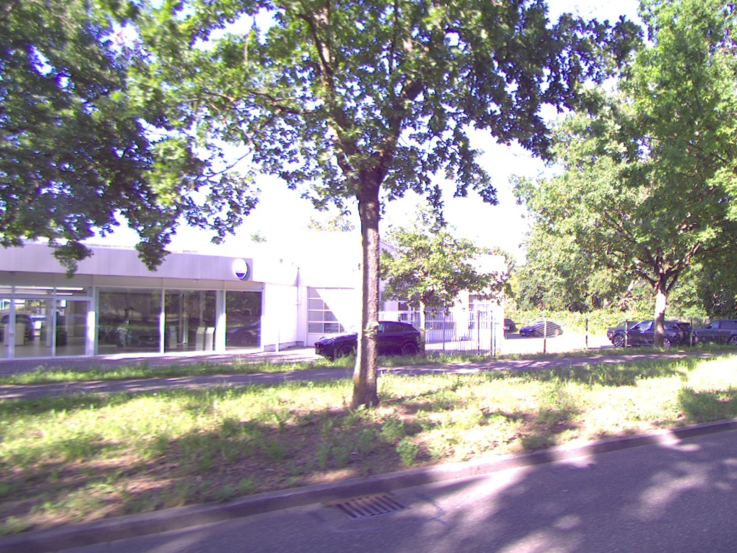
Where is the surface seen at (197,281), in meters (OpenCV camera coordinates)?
(-8.17, 0.27, 26.90)

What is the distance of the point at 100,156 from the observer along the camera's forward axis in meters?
11.9

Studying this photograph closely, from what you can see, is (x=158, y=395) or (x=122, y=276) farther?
(x=122, y=276)

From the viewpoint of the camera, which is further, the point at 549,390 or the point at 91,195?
the point at 91,195

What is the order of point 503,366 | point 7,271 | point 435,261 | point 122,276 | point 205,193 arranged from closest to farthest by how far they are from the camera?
point 205,193, point 503,366, point 435,261, point 7,271, point 122,276

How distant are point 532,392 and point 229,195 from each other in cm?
614

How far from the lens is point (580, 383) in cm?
969

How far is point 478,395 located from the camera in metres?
8.33

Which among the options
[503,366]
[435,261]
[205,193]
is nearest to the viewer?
[205,193]

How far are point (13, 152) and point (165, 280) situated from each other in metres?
16.5

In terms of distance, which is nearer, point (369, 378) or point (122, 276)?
point (369, 378)

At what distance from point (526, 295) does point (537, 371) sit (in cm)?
5058

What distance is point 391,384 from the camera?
8.91m

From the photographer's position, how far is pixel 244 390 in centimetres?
872

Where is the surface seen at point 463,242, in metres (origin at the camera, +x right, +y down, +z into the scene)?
(3.21, -1.10, 17.81)

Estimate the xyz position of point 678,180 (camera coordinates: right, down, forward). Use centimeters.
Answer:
(882, -265, 1467)

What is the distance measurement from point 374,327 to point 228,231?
364 centimetres

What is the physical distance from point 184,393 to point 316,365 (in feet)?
14.7

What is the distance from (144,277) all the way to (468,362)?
58.7 ft

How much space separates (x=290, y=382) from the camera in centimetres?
950

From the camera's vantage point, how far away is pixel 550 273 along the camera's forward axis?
20802 millimetres

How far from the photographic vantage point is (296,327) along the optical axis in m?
32.4

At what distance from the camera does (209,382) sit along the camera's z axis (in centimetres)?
993
